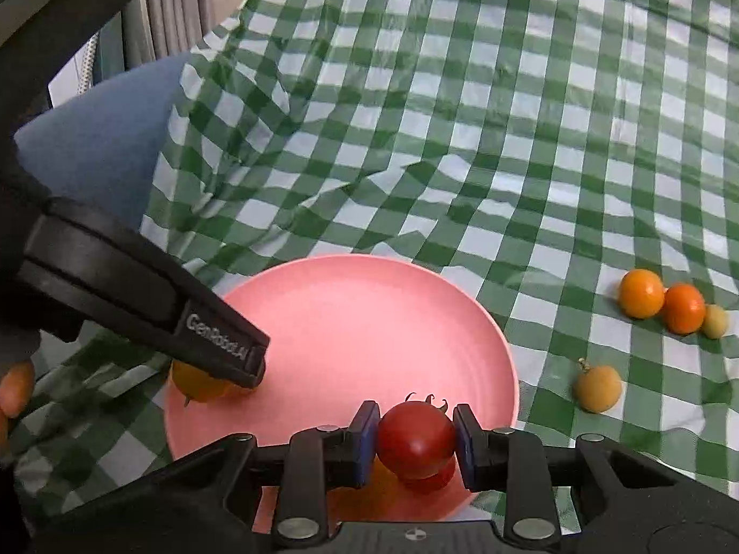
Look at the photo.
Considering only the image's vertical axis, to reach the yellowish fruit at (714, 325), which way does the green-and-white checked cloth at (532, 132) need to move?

down

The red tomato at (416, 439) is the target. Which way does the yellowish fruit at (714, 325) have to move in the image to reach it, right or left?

left

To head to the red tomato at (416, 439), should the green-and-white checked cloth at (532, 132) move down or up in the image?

down

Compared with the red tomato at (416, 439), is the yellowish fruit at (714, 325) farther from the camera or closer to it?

farther

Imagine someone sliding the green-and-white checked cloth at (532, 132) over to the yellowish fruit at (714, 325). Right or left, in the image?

right

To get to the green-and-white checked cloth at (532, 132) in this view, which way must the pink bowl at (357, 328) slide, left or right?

right

